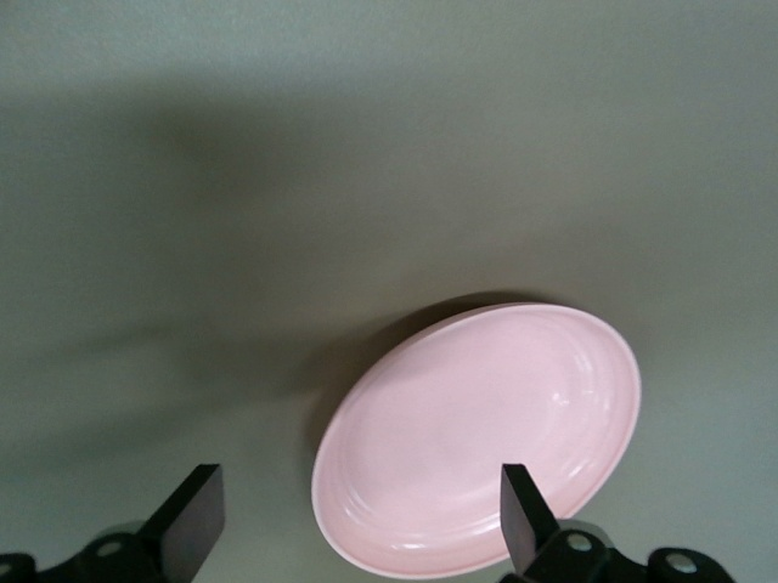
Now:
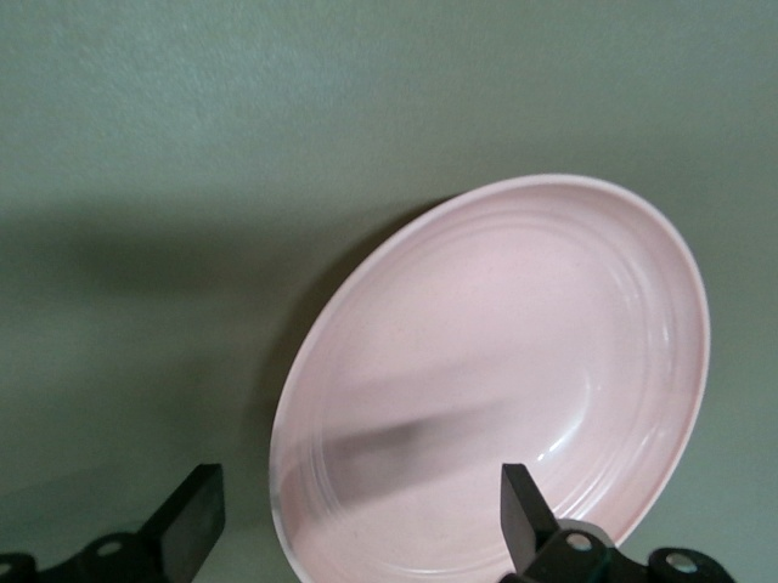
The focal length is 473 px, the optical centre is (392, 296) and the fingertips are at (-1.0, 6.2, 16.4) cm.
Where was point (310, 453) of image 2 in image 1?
[337, 465]
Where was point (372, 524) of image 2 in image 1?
[382, 505]
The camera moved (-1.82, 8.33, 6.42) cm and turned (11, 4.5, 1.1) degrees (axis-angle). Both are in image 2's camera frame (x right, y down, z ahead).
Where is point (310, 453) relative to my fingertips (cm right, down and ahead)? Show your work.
In image 1: (337, 465)
Lens distortion: small
With the camera's turn undone = (337, 465) rotated by (-11, -4.5, -1.1) degrees = (296, 581)
Disparity in y = 581 - 453 = 128 px
Pixels from centre = 581 - 296 = 285 px
Depth = (focal length · move down - pixels from centre · move ahead) / disparity = (473 · 8.33 - 285 · 6.42) / 128 = (3940.09 - 1829.7) / 128 = 2110.39 / 128 = 16.5 cm
Right of the camera = (x - centre x) · depth / focal length = (310 - 392) · 16.5 / 473 = -2.9 cm
Down from the camera = (y - centre y) · depth / focal length = (453 - 296) · 16.5 / 473 = 5.5 cm
Offset = (right, down, depth) - fingertips = (-2.9, 5.5, 16.5) - (-1.0, 6.2, 16.4) = (-1.9, -0.7, 0.1) cm
Is that point where the fingertips would close? yes
